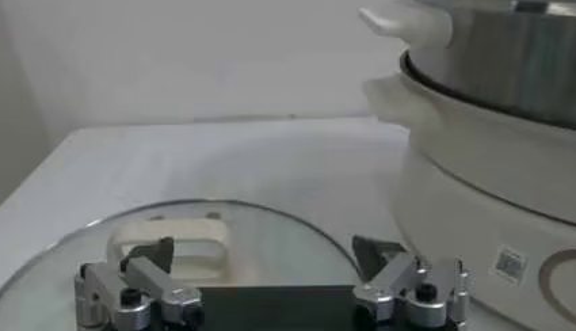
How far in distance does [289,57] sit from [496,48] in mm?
394

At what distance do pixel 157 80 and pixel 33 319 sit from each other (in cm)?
39.6

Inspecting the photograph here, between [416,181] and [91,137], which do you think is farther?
[91,137]

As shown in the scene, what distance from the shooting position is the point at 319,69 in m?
0.637

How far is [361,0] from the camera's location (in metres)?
0.598

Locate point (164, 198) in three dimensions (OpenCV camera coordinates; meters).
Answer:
(-0.131, 0.035, 0.462)

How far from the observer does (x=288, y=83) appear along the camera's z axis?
0.643 meters

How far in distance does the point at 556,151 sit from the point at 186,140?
1.457ft

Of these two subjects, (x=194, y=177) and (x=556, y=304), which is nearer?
(x=556, y=304)

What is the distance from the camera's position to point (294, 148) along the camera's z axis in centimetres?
57.1

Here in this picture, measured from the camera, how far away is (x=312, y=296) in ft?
0.577

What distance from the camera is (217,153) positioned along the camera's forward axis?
0.560 metres

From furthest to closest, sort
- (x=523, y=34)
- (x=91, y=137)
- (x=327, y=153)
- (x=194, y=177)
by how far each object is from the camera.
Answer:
(x=91, y=137) > (x=327, y=153) > (x=194, y=177) > (x=523, y=34)

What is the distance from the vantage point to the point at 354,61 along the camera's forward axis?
636 millimetres

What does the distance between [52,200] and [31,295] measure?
15.4 cm

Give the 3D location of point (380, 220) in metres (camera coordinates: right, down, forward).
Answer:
(0.084, 0.050, 0.428)

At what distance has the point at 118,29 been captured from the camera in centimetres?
58.9

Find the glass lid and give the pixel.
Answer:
[251,232]
